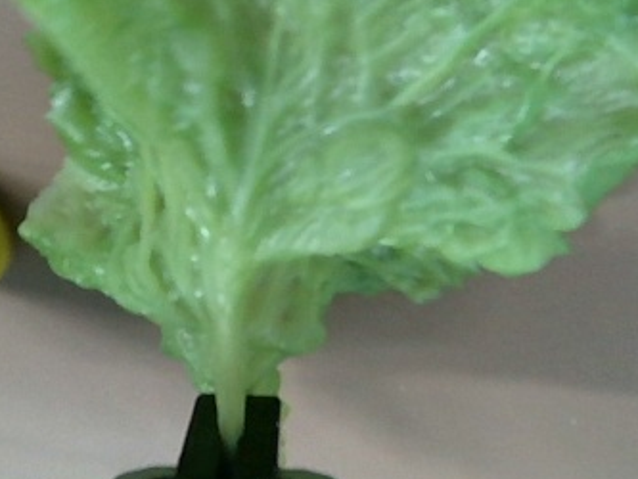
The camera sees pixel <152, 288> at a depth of 5.6 in.
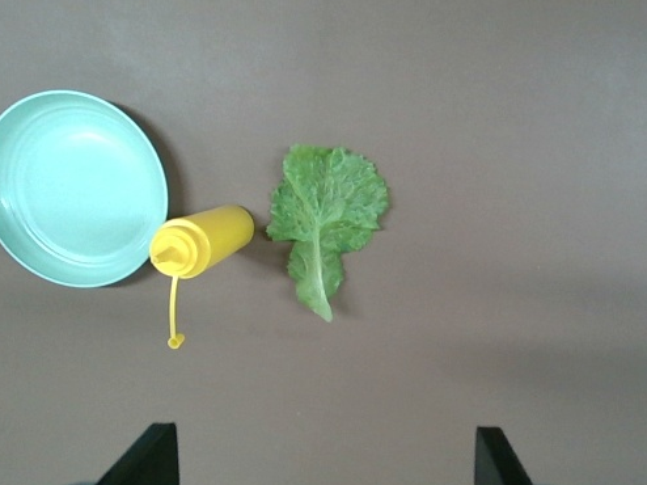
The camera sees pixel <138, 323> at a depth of 22.7 in.
